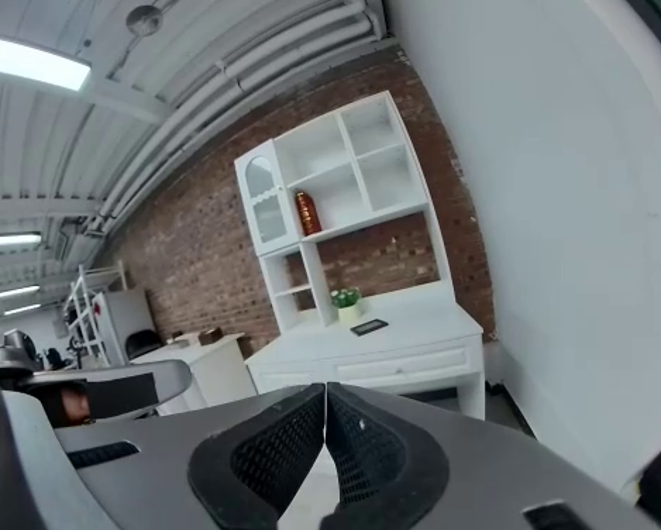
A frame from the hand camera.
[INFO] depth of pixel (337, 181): 1.26m.
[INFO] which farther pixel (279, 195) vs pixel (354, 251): Pixel (354, 251).
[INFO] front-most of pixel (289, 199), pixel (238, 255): Pixel (289, 199).
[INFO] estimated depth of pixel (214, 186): 1.71m.
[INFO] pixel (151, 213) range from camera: 2.04m.
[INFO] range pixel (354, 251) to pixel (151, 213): 2.41m.
